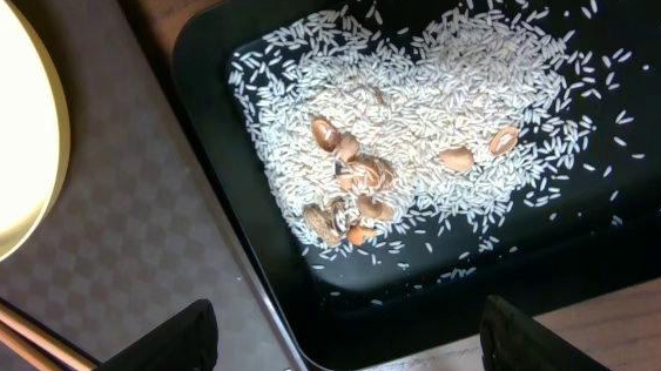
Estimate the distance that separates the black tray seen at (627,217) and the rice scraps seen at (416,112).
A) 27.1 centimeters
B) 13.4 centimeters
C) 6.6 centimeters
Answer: B
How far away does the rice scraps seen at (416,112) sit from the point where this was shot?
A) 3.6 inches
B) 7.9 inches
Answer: B
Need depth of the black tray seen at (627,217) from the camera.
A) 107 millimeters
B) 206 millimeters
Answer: B
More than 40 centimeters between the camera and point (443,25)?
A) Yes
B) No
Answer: B
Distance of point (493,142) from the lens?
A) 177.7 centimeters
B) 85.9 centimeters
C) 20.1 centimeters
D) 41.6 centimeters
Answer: C
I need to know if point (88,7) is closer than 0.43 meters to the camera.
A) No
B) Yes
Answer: B
